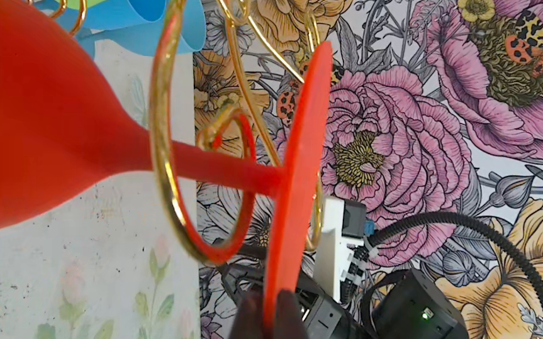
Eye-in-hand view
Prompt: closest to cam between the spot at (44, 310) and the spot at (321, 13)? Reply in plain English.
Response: The spot at (44, 310) is closer.

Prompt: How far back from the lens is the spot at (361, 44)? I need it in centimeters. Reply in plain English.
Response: Maybe 81cm.

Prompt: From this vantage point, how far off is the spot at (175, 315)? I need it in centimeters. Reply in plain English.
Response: It's 72cm away.

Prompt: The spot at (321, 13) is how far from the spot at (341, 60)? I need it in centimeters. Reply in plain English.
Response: I'd say 11cm.

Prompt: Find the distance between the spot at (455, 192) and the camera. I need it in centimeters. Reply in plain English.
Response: About 76cm from the camera.

